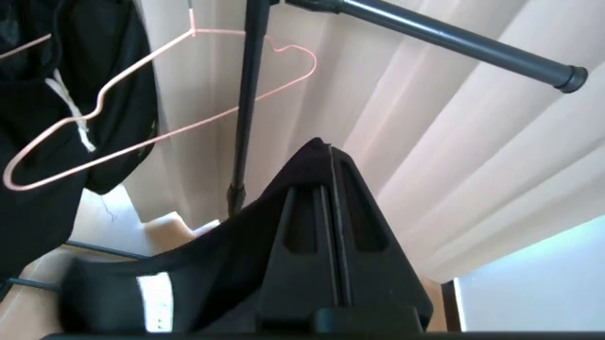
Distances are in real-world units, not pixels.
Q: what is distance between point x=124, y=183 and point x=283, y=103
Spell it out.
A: Sixty-four centimetres.
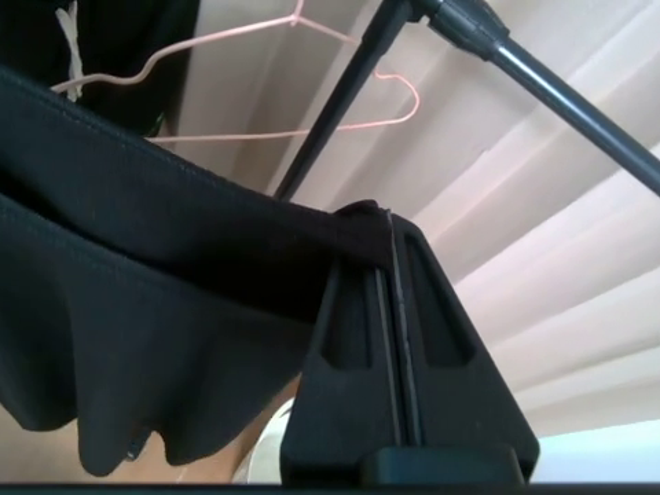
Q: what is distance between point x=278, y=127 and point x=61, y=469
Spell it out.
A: Ninety-six centimetres.
